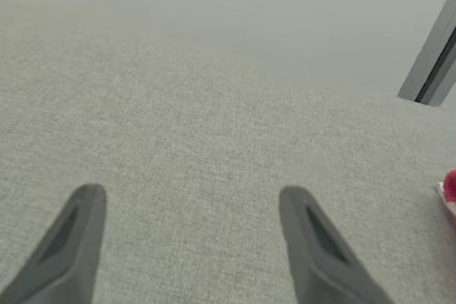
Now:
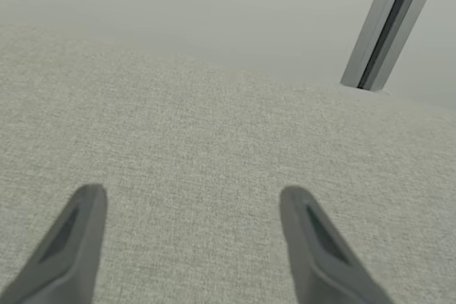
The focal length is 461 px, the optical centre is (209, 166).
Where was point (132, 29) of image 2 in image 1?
[191, 31]
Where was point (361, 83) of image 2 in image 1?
[418, 98]
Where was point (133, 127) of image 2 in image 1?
[210, 131]
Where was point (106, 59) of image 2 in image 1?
[178, 61]
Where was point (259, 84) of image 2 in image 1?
[328, 95]
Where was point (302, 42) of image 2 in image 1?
[361, 52]
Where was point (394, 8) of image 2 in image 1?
out of view
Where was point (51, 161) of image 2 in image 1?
[134, 160]
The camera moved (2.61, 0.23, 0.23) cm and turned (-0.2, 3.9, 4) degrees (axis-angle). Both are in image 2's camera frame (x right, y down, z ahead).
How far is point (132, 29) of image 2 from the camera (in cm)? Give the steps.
Match in image 1: (191, 31)
Lens distortion: small
Without the rotation = (191, 31) rotated by (0.2, -3.9, -4) degrees = (150, 31)
Disparity in x = 150 - 132 = 18 px
Pixels from centre = 150 - 209 = -59 px
Depth = (focal length * move right - pixels from centre * move ahead) / disparity = (461 * 2.61 - (-59) * 0.23) / 18 = (1203.21 - (-13.57)) / 18 = 1216.78 / 18 = 67.6 cm
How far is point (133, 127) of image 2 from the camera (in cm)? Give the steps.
Match in image 1: (210, 131)
Lens distortion: small
Without the rotation = (210, 131) rotated by (0.2, -3.9, -4) degrees = (176, 130)
Disparity in x = 176 - 133 = 43 px
Pixels from centre = 176 - 209 = -33 px
Depth = (focal length * move right - pixels from centre * move ahead) / disparity = (461 * 2.61 - (-33) * 0.23) / 43 = (1203.21 - (-7.59)) / 43 = 1210.8 / 43 = 28.2 cm
